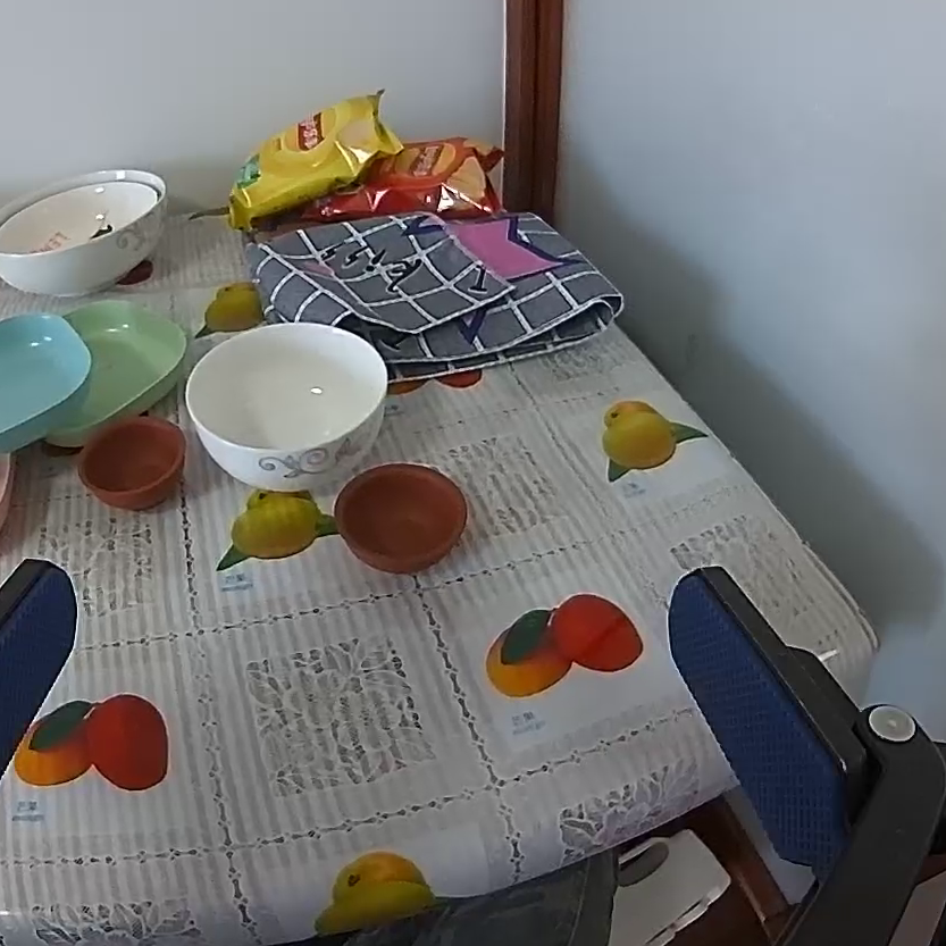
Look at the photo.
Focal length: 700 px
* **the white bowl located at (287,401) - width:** 120 millimeters
